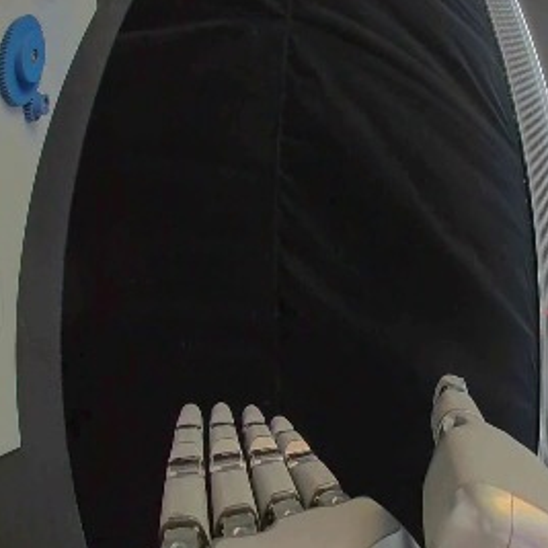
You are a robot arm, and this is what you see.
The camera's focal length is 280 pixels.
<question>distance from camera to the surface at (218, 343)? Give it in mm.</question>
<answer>About 576mm</answer>
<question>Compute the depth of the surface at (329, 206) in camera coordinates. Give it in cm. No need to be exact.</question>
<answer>About 70cm</answer>
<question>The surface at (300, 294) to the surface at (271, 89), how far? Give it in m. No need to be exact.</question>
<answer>About 0.44m</answer>
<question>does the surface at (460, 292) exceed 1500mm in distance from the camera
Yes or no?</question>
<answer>No</answer>
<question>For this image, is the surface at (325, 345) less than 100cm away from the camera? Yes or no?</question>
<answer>Yes</answer>
